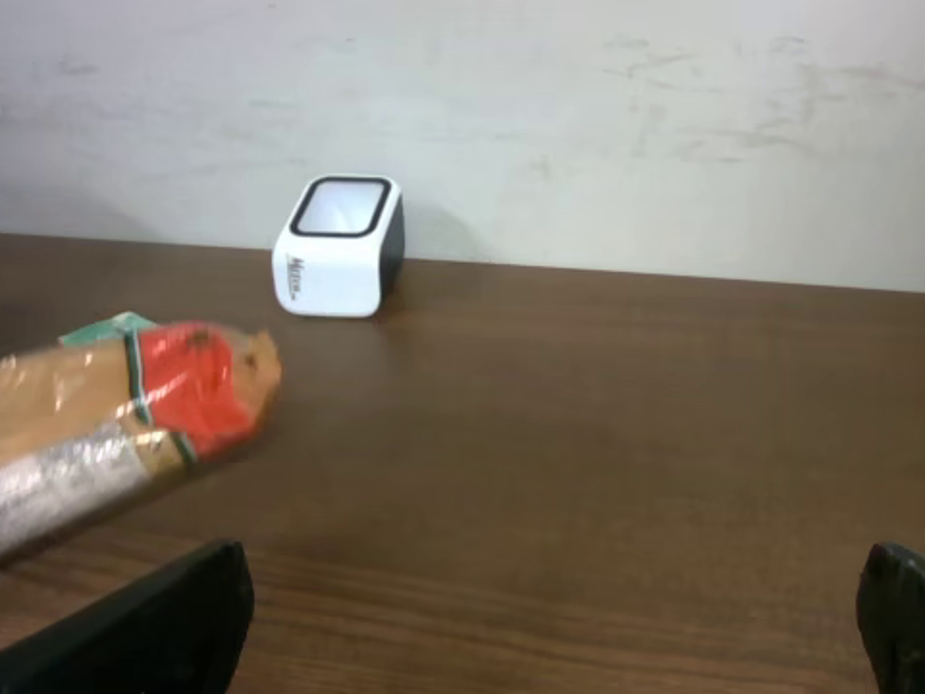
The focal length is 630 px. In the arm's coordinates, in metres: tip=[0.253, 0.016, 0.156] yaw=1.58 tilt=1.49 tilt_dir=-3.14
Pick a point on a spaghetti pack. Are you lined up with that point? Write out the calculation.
Spaghetti pack: pixel (114, 417)
Where the gripper would land if it went straight down: below the picture
Gap right in the picture ~ -0.209 m
Gap up in the picture ~ 0.177 m
Picture right, in the arm's axes = (cos(yaw), sin(yaw)) = (cos(1.58), sin(1.58)) = (-0.009, 1.000)
Picture up, in the arm's axes = (-sin(yaw), cos(yaw)) = (-1.000, -0.009)
Move = gap right * picture right + gap up * picture up = -0.209 * (-0.009, 1.000) + 0.177 * (-1.000, -0.009) = (-0.175, -0.211) m
Goal = tip + move = (0.253, 0.016) + (-0.175, -0.211) = (0.078, -0.195) m
Length of the move = sqrt((-0.175)**2 + (-0.211)**2) = 0.274 m
Lined up (within 0.02 m)? 0.274 >= 0.02, so no
